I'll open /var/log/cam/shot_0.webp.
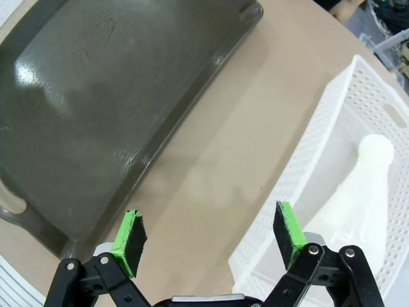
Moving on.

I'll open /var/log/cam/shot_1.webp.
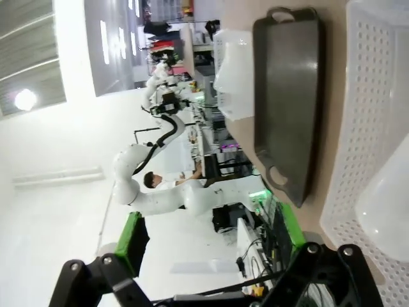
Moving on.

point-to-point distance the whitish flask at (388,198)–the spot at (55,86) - 4650mm
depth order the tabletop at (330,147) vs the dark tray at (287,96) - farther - The dark tray
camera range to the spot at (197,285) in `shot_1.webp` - 2426mm
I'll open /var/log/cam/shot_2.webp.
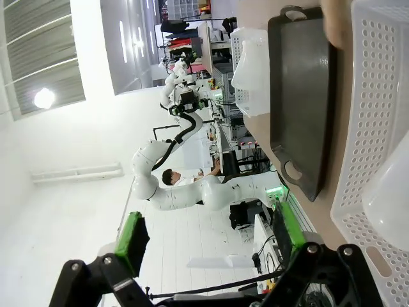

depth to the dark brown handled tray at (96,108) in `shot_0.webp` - 233mm
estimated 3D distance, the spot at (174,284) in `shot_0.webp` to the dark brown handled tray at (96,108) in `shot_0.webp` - 215mm
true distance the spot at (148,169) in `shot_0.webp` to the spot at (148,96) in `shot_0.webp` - 80mm
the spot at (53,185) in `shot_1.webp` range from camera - 4090mm
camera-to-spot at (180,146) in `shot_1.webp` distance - 2933mm
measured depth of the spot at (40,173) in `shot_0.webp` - 219mm
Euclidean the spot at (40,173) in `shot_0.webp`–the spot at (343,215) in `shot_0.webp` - 342mm
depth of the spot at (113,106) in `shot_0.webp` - 236mm
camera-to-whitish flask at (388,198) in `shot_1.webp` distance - 165mm
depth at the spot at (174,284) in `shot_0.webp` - 233mm
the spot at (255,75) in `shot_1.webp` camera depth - 579mm
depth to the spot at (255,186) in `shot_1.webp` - 1043mm
